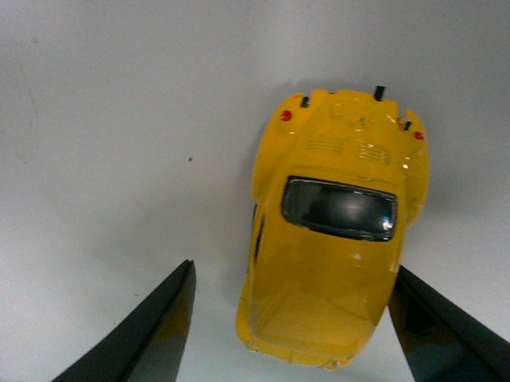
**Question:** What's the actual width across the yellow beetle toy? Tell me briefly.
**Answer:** To fit around the yellow beetle toy, the fingers should spread 37 mm.

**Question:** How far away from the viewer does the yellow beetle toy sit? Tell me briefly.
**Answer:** Looking through the camera, the yellow beetle toy is about 73 mm away.

